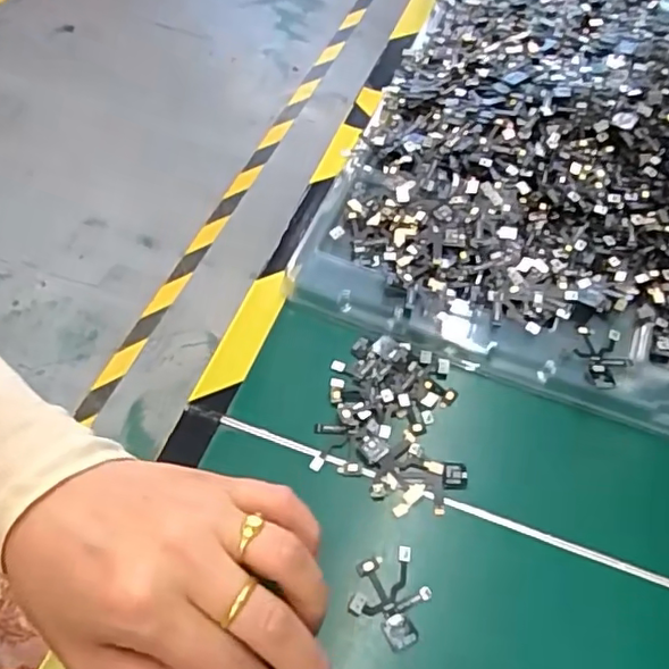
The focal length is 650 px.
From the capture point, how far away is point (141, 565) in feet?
0.719

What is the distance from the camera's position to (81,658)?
22.9 centimetres

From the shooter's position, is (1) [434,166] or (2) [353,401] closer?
(2) [353,401]

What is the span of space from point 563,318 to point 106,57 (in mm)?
1722

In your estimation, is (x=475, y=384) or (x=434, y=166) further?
(x=434, y=166)

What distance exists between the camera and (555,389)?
0.306 metres

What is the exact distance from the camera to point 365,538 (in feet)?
0.899

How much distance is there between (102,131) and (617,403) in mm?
1578

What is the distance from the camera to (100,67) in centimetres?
169.0

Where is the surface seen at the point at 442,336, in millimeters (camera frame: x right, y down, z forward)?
(53, 1, 317)

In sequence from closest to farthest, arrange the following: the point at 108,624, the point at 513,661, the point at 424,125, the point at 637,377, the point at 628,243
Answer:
the point at 108,624, the point at 513,661, the point at 637,377, the point at 628,243, the point at 424,125

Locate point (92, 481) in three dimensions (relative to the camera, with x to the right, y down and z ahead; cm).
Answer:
(-9.3, 5.6, 25.3)

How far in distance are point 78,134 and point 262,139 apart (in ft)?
1.506

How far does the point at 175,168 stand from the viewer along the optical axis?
1.551 meters

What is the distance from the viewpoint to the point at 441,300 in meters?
0.323

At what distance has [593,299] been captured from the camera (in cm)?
32.6

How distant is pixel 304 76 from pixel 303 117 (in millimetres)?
150

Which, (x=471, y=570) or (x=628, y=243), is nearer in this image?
(x=471, y=570)

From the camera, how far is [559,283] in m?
0.326

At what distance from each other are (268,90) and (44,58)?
604 millimetres

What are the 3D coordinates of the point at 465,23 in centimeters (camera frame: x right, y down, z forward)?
(9.1, -21.6, 44.6)

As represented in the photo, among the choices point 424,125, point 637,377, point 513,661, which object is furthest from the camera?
point 424,125

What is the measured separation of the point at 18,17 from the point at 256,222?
3.179ft
